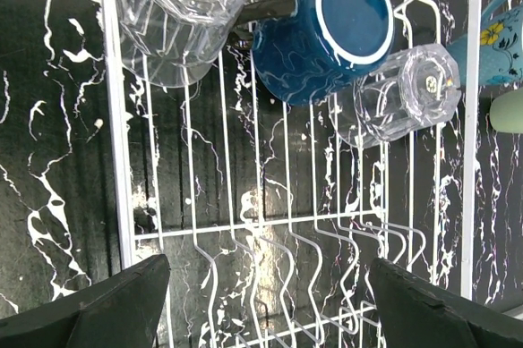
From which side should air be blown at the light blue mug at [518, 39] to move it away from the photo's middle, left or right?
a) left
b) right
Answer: a
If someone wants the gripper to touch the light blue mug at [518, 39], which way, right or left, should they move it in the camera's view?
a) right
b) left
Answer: a
